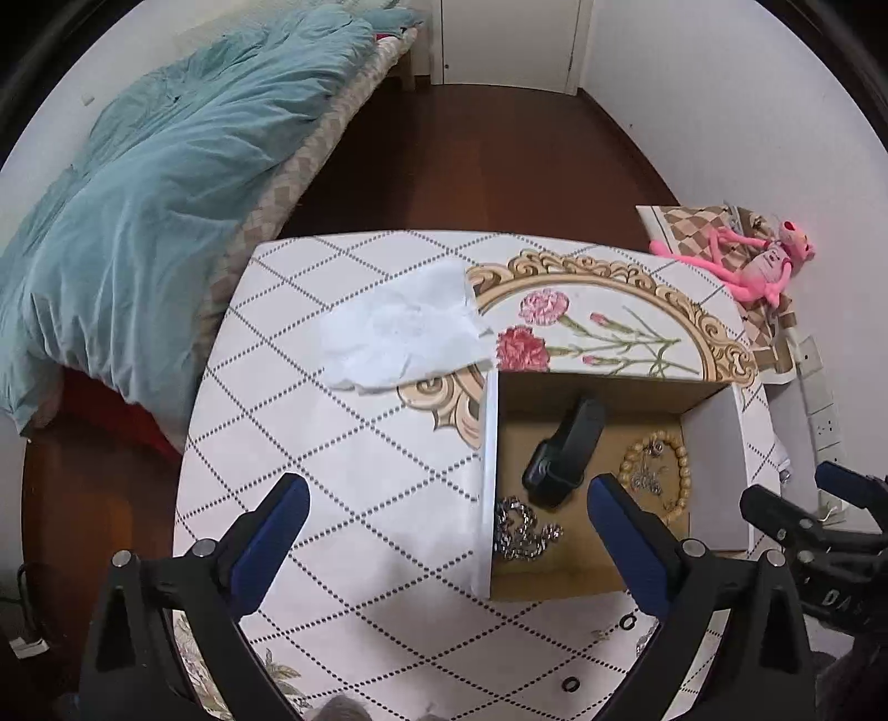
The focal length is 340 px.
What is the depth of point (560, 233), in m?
0.94
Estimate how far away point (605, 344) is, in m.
0.27
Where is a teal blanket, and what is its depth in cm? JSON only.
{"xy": [205, 143], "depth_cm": 23.5}
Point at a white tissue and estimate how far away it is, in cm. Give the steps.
Location: (417, 326)
Edge pixels: (323, 361), (476, 305)
Size in pixels = sqrt((476 - 323)^2 + (361 - 305)^2) = 163 px
Real size ≈ 12.9 cm
Depth = focal length * real size / size in pixels = 340 * 12.9 / 163 = 26.9 cm
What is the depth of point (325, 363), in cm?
25.5
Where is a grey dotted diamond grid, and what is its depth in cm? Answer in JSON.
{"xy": [516, 626], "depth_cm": 17.9}
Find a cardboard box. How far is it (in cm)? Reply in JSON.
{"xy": [522, 409], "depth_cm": 22.2}
